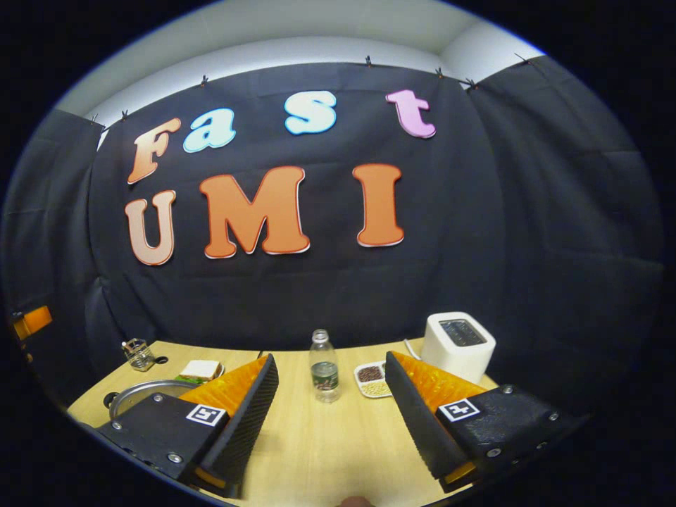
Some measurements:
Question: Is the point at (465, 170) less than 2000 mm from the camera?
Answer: Yes.

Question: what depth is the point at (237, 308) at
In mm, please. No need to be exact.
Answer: 719 mm.

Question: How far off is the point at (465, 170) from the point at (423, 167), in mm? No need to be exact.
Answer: 197 mm.

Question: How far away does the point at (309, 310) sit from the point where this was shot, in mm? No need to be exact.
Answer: 749 mm.

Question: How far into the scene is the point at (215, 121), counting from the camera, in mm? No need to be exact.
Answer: 653 mm.

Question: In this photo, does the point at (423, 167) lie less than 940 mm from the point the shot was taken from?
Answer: Yes.

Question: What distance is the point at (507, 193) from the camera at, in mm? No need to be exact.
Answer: 698 mm.

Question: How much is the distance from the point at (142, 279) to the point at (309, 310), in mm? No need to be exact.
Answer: 734 mm.

